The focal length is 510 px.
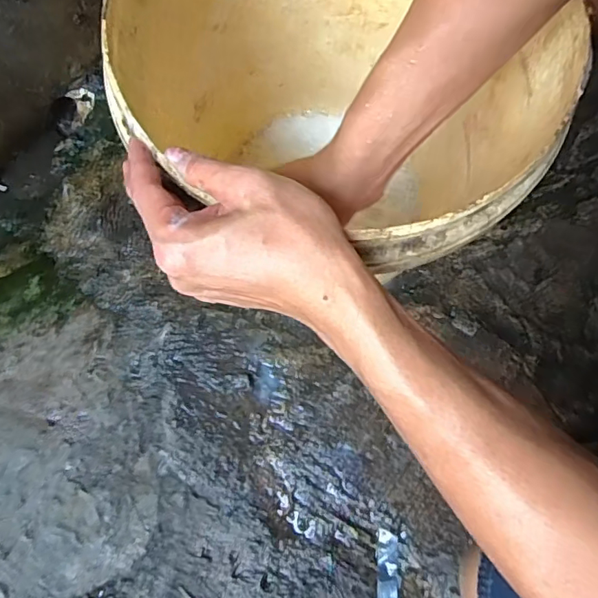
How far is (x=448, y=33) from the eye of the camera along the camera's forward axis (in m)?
0.266

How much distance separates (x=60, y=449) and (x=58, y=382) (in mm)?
77

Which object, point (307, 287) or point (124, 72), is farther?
point (124, 72)

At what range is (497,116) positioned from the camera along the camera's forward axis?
1.388ft

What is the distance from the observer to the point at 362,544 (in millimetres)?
590

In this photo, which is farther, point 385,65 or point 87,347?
point 87,347

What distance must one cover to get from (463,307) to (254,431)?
0.295 m

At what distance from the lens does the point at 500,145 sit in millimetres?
412

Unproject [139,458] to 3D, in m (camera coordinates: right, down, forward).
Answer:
(-0.187, 0.183, 0.602)

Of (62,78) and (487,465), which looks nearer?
(487,465)

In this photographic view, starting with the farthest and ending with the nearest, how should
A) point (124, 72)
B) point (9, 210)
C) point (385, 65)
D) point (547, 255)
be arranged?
point (9, 210) > point (547, 255) > point (124, 72) > point (385, 65)

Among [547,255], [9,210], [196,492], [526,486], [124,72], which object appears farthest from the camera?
[9,210]

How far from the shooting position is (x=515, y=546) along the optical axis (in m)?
0.237

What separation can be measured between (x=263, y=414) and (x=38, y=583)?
30.1cm

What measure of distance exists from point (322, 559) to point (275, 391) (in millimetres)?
184

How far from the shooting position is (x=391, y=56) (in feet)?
0.935

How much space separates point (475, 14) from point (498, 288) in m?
0.441

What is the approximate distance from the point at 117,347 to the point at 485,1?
1.738 ft

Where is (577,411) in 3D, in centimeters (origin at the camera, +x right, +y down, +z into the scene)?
(31.9, 12.6, 61.3)

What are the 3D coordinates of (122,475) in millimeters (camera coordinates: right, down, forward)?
(-204, 201, 598)

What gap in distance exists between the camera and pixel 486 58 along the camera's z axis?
0.278 meters

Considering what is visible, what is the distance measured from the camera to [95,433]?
0.607 m

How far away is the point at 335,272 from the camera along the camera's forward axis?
24.5 cm
